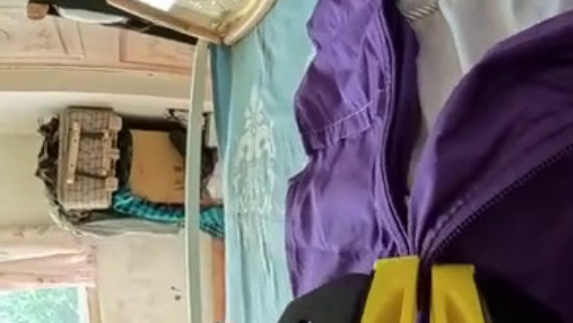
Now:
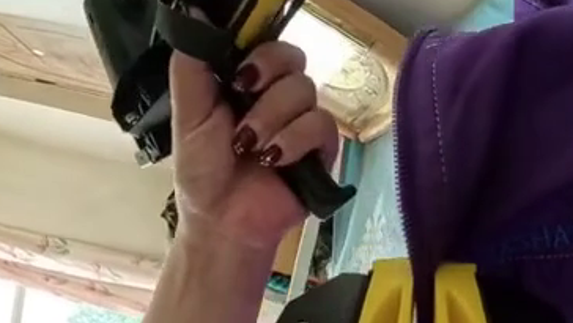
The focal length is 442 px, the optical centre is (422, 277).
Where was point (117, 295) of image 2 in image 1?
[9, 272]
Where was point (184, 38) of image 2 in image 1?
moved
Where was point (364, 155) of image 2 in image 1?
[231, 58]
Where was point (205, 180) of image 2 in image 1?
moved
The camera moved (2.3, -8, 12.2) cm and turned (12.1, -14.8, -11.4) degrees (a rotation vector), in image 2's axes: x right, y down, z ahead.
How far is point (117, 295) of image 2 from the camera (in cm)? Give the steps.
Match in image 1: (9, 272)
Lens distortion: too large to triangulate
Depth by eye ~ 204.8 cm
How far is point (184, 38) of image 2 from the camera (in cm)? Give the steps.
Match in image 1: it moved, so can't triangulate
Depth by eye ~ 14.6 cm
